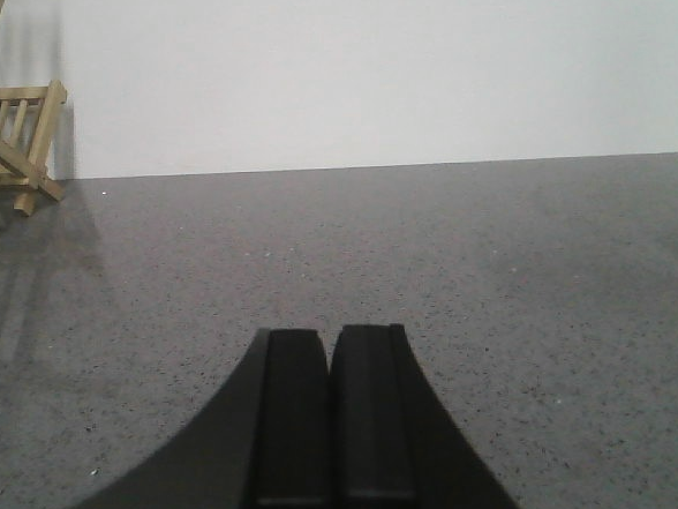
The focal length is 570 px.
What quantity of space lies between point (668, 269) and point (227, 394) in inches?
16.64

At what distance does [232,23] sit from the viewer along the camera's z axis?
25.48 inches

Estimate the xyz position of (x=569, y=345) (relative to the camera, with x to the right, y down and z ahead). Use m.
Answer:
(0.135, 0.053, 0.343)

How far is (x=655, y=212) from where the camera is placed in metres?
0.528

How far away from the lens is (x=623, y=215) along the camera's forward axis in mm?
525

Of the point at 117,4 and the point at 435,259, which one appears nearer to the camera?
the point at 435,259

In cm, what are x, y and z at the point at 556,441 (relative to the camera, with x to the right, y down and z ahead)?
(10.1, 8.6, 27.4)

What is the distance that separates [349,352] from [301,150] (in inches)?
24.60

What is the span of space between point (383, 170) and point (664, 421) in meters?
0.464

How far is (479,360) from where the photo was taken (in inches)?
13.05

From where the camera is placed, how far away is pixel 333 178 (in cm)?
67.3

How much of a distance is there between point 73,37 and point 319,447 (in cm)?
70.8

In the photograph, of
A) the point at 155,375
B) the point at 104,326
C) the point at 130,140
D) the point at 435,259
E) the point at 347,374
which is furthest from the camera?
the point at 130,140

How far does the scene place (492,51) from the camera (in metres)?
0.659

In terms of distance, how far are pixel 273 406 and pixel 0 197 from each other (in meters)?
0.646

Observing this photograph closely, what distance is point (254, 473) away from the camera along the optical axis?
73 mm

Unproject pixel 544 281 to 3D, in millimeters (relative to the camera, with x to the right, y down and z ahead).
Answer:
(148, 19, 416)

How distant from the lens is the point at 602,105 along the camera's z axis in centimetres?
68.5

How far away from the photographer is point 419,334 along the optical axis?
35.9 centimetres

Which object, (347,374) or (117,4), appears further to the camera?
(117,4)

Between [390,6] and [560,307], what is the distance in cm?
41.7

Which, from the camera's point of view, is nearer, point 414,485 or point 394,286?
point 414,485

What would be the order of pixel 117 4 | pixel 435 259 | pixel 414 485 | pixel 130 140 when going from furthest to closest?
pixel 130 140
pixel 117 4
pixel 435 259
pixel 414 485
